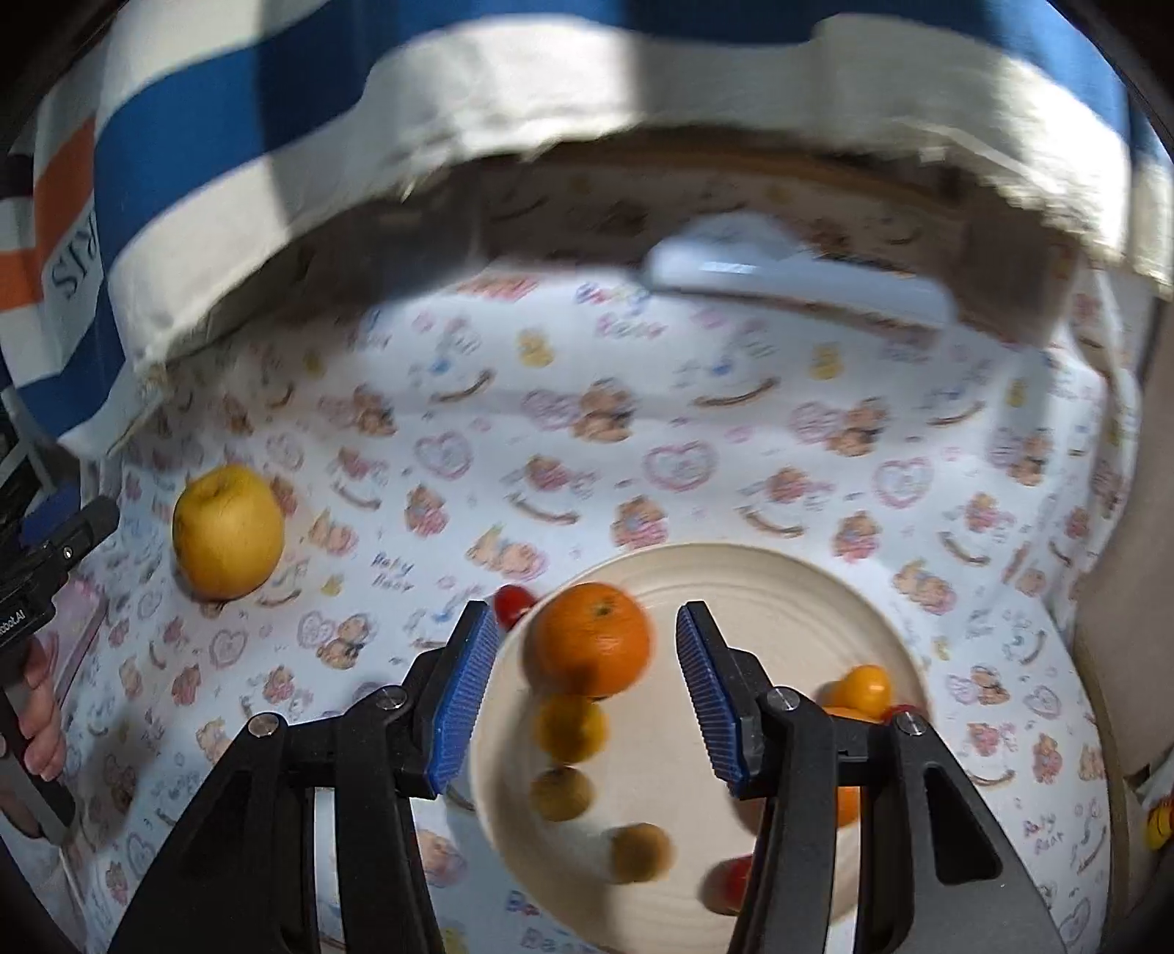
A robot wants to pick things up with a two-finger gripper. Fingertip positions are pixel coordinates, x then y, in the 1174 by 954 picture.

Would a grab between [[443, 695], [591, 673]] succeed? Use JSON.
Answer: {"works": false, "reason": "finger_hits_object"}

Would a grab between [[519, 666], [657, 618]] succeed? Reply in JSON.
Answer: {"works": true}

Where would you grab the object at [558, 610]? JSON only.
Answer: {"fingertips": [[526, 670], [669, 658]]}

